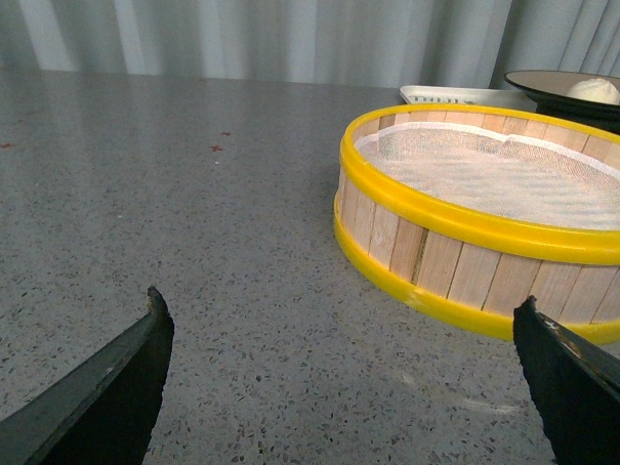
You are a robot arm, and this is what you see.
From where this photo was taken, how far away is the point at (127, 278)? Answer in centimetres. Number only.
24.1

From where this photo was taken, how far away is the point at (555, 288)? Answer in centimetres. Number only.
19.5

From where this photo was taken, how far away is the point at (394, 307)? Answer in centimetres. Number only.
23.3

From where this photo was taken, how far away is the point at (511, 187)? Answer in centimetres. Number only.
31.3

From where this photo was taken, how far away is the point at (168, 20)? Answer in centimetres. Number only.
68.7

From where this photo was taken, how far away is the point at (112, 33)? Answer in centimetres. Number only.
69.6

